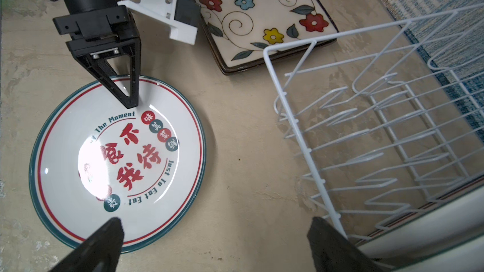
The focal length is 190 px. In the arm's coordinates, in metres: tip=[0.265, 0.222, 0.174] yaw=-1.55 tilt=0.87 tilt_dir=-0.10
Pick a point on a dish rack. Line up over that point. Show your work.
Dish rack: pixel (389, 131)
Going straight down, the gripper lands at: (198, 218)
Error right in the image: about 0.313 m
Error up in the image: about 0.125 m
Image right, in the arm's axes = (cos(yaw), sin(yaw)) = (cos(-1.55), sin(-1.55)) = (0.021, -1.000)
Image up, in the arm's axes = (-sin(yaw), cos(yaw)) = (1.000, 0.021)
Move = error right * image right + error up * image up = 0.313 * (0.021, -1.000) + 0.125 * (1.000, 0.021) = (0.132, -0.310) m
New position = tip + move = (0.265, 0.222) + (0.132, -0.310) = (0.397, -0.088) m
Distance to move = sqrt(0.132^2 + (-0.310)^2) = 0.337 m
Already lined up (within 0.02 m)? 0.337 >= 0.02, so no
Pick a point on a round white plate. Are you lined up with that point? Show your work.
Round white plate: pixel (117, 160)
Going straight down, the gripper lands at: (198, 218)
Error right in the image: about -0.109 m
Error up in the image: about 0.064 m
Image right, in the arm's axes = (cos(yaw), sin(yaw)) = (cos(-1.55), sin(-1.55)) = (0.021, -1.000)
Image up, in the arm's axes = (-sin(yaw), cos(yaw)) = (1.000, 0.021)
Move = error right * image right + error up * image up = -0.109 * (0.021, -1.000) + 0.064 * (1.000, 0.021) = (0.062, 0.110) m
New position = tip + move = (0.265, 0.222) + (0.062, 0.110) = (0.327, 0.332) m
Distance to move = sqrt(0.062^2 + 0.110^2) = 0.126 m
Lined up (within 0.02 m)? 0.126 >= 0.02, so no
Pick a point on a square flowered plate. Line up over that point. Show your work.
Square flowered plate: pixel (259, 6)
Going straight down, the gripper lands at: (198, 218)
Error right in the image: about 0.087 m
Error up in the image: about 0.310 m
Image right, in the arm's axes = (cos(yaw), sin(yaw)) = (cos(-1.55), sin(-1.55)) = (0.021, -1.000)
Image up, in the arm's axes = (-sin(yaw), cos(yaw)) = (1.000, 0.021)
Move = error right * image right + error up * image up = 0.087 * (0.021, -1.000) + 0.310 * (1.000, 0.021) = (0.312, -0.080) m
New position = tip + move = (0.265, 0.222) + (0.312, -0.080) = (0.577, 0.142) m
Distance to move = sqrt(0.312^2 + (-0.080)^2) = 0.322 m
Already lined up (within 0.02 m)? 0.322 >= 0.02, so no
